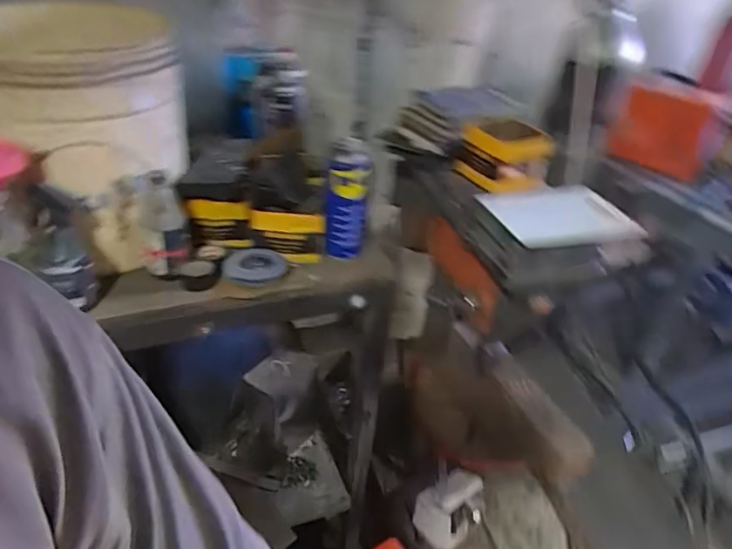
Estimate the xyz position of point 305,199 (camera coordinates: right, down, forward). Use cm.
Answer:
(-9.6, -11.8, 85.6)

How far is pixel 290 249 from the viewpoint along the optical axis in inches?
35.73

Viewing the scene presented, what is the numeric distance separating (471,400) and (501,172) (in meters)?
0.546

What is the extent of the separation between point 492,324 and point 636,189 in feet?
3.244

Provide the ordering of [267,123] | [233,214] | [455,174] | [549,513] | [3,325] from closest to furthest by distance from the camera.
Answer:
[3,325]
[233,214]
[455,174]
[267,123]
[549,513]

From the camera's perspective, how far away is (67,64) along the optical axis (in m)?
0.648

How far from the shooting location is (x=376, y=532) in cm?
151.4

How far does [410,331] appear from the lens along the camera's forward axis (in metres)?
2.250

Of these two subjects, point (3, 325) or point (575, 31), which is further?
point (575, 31)

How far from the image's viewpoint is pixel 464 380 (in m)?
1.249

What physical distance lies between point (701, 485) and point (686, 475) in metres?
0.051

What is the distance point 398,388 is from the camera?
2.083 m

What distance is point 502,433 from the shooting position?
1.188 m

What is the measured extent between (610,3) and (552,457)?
122.7cm

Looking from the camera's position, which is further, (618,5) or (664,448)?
(664,448)

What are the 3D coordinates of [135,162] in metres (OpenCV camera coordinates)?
(-0.337, -0.164, 0.789)

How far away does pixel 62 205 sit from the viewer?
2.426 feet

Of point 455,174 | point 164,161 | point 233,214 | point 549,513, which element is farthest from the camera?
point 549,513

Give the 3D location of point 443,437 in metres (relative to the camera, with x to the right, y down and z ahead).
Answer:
(0.189, 0.400, 1.321)

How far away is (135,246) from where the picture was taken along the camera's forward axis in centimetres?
80.6

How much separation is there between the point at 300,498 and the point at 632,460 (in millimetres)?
1233

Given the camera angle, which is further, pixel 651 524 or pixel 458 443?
pixel 651 524

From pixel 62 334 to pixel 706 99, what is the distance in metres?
1.971
